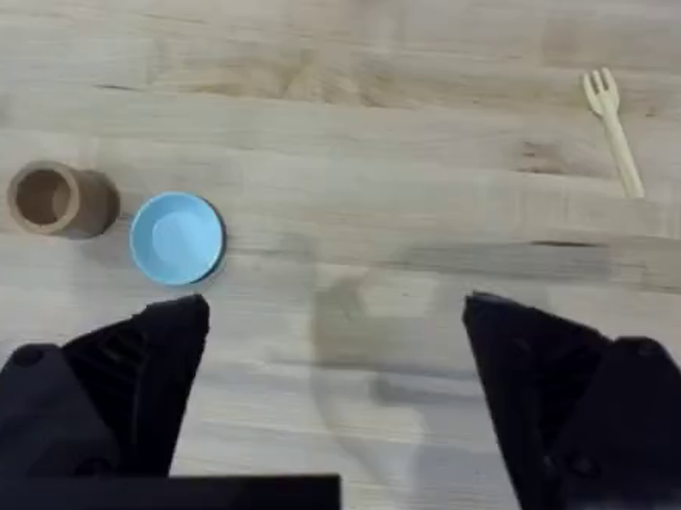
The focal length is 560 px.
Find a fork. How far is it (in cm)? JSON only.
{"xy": [613, 127], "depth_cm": 47.3}
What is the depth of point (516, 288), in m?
0.475
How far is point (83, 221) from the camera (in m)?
0.448
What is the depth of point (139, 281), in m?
0.487
